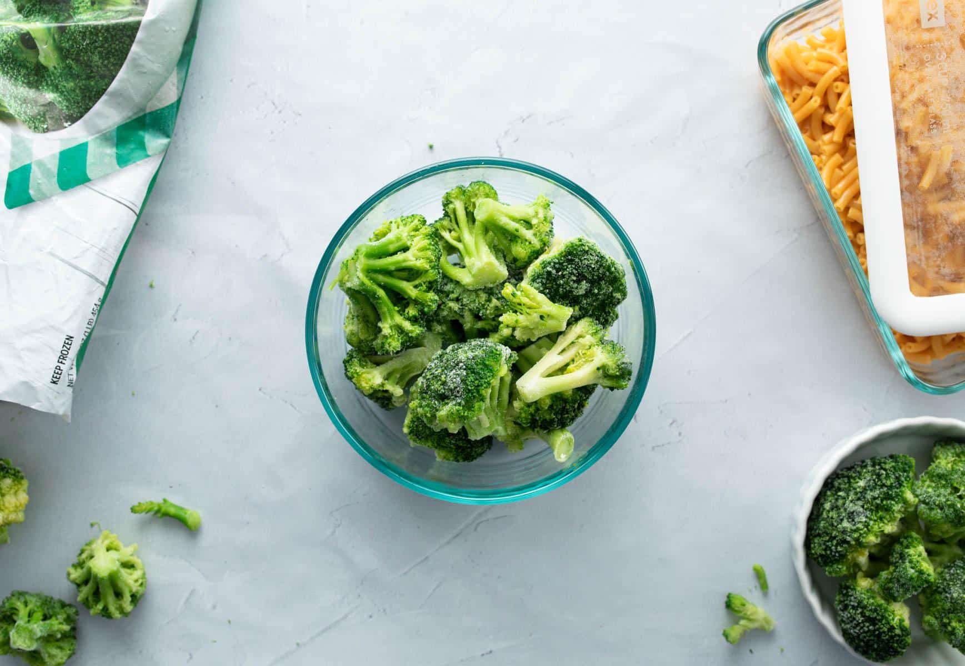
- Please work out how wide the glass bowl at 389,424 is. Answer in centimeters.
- ~17 centimeters
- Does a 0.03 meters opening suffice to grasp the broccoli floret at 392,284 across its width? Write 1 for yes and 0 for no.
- 0
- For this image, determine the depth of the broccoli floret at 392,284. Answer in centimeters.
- ~47 centimeters
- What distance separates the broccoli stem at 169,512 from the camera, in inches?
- ~22 inches
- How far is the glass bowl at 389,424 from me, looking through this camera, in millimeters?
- ~521 millimeters
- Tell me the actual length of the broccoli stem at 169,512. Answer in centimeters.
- ~4 centimeters
